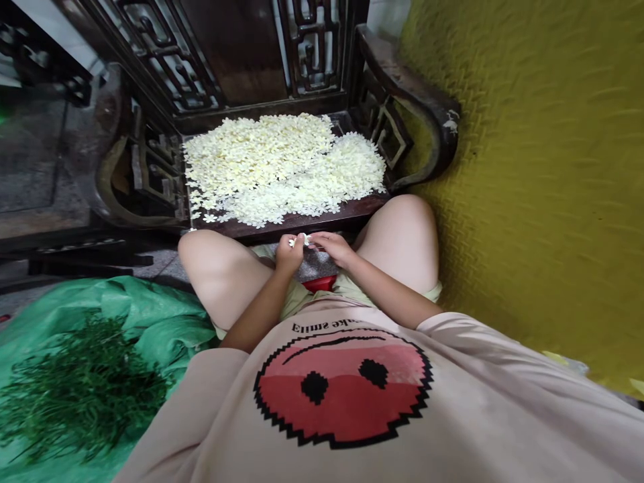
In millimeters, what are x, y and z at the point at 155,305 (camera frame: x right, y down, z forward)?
(-377, 191, 458)

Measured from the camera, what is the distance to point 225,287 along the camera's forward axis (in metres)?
0.371

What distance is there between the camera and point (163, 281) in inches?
32.20

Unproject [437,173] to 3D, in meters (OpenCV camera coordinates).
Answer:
(0.210, -0.165, 0.400)

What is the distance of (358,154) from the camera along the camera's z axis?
0.560 m

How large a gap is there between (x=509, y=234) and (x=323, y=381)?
0.339 metres

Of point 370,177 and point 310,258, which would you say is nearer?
point 370,177

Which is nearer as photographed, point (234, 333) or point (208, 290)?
point (234, 333)

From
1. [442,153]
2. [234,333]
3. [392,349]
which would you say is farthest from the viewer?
[442,153]

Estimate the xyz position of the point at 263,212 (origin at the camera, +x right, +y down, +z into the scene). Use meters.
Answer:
(-0.153, -0.100, 0.542)

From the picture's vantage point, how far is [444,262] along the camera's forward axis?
49.4 centimetres

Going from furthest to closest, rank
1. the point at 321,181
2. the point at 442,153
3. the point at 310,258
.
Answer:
the point at 310,258 → the point at 321,181 → the point at 442,153

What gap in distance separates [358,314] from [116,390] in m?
0.517

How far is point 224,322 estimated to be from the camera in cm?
37.7

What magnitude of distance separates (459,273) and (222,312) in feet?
1.544

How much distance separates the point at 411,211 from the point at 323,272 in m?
0.514

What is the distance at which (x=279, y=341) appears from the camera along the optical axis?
0.284m

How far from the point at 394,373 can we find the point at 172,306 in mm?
506

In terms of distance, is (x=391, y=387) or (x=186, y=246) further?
(x=186, y=246)

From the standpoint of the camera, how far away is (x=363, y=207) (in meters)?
0.578

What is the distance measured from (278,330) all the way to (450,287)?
0.396 m

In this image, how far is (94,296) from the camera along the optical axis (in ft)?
1.498

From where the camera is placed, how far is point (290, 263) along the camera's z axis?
16.01 inches
